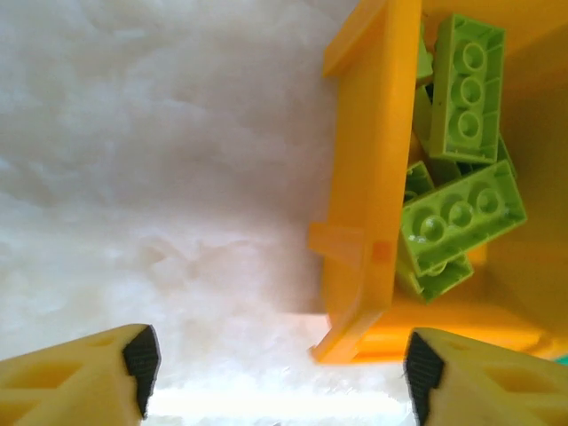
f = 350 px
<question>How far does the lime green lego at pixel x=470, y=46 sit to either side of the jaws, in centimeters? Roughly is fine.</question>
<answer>Roughly 9 cm right.</answer>
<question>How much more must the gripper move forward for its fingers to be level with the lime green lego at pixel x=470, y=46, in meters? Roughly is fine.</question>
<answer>It's 0.11 m.</answer>
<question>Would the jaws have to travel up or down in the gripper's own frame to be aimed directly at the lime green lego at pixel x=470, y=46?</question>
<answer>Go up.</answer>
